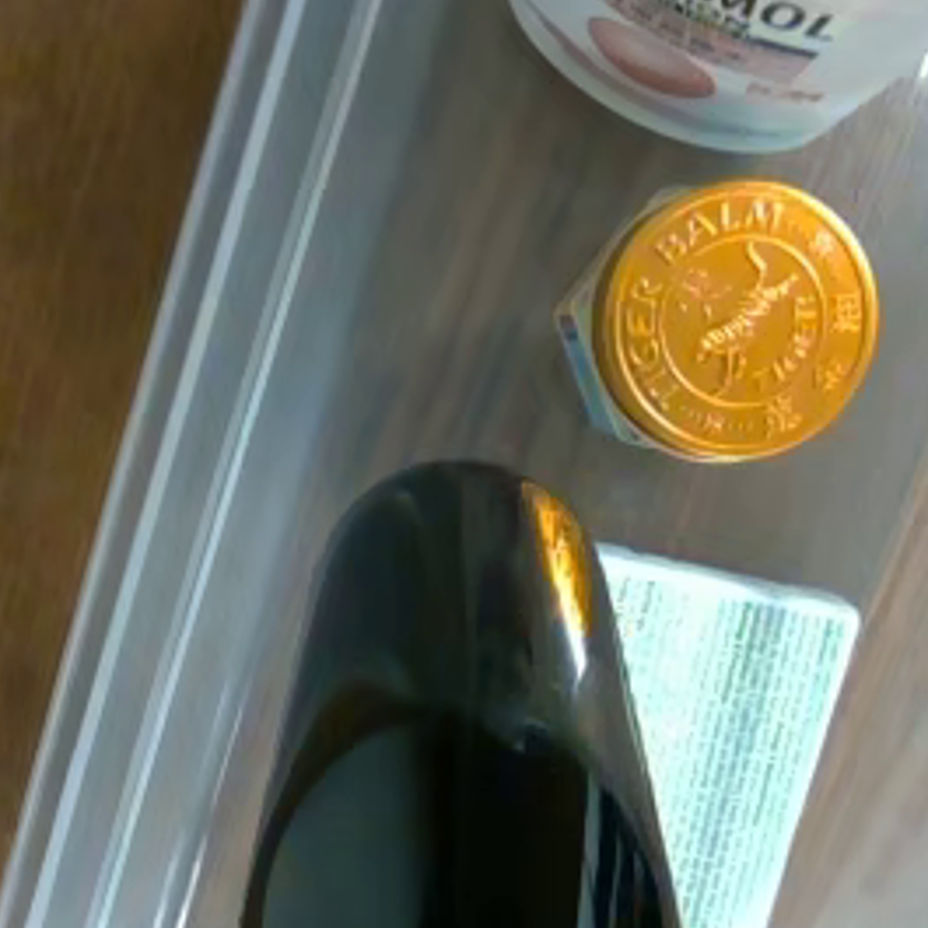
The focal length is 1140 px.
(1) Would the gold lid go between two walls 80 mm apart? Answer in JSON.
Solution: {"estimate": true}
(2) Judging from the image, how far is the gold lid at (733, 337) from the white bottle at (733, 54), in mm? Answer in JSON.
Solution: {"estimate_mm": 36}
